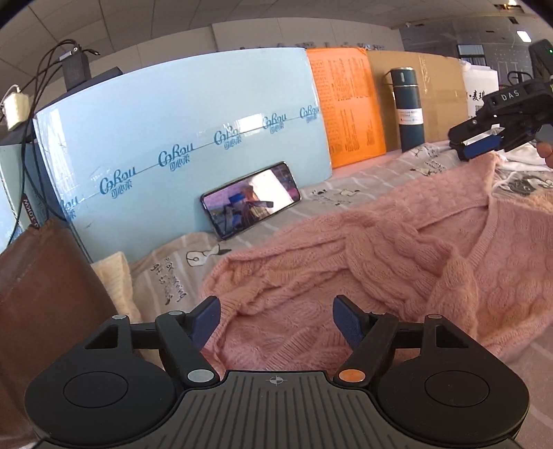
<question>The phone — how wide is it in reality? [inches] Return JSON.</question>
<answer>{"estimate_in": 2.9}</answer>
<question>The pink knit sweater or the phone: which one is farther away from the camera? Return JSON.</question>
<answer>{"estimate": "phone"}</answer>
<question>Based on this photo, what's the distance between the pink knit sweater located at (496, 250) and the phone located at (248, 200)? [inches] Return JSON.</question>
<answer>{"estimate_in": 13.0}</answer>
